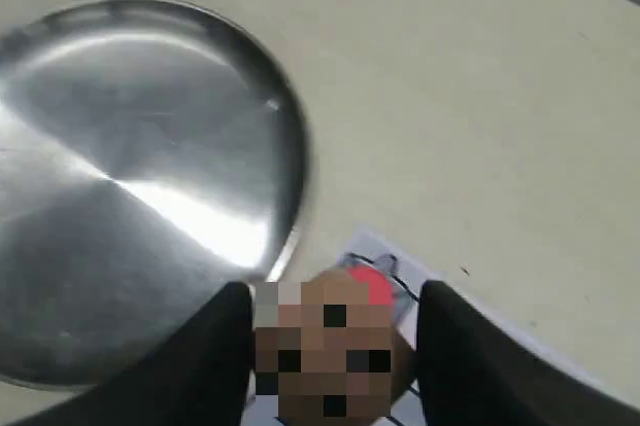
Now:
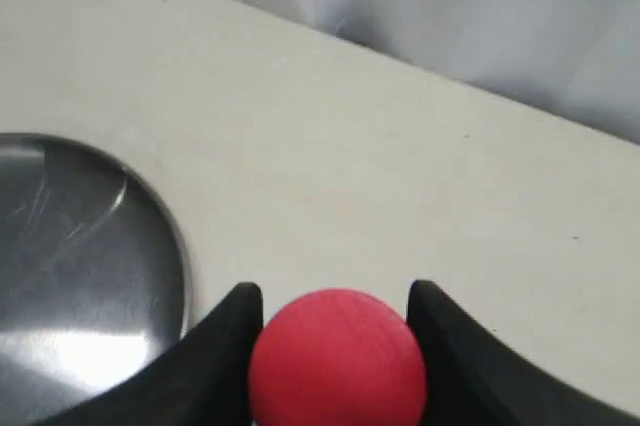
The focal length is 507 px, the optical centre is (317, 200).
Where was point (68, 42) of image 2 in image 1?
out of view
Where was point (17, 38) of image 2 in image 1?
out of view
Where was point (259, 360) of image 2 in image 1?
on the gripper
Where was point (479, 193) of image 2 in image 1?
[575, 89]
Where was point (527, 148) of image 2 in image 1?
[627, 46]
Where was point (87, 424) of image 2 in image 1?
on the gripper
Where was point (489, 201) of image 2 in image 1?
[583, 97]
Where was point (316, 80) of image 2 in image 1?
out of view
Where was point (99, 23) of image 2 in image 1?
out of view
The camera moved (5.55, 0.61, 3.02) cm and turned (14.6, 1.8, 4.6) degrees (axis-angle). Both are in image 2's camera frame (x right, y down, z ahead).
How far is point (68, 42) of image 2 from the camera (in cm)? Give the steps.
Same point in image 1: out of view, so can't triangulate
Depth by eye ≈ 39.4 cm
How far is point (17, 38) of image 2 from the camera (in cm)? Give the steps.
Same point in image 1: out of view, so can't triangulate
Depth by eye ≈ 39.5 cm
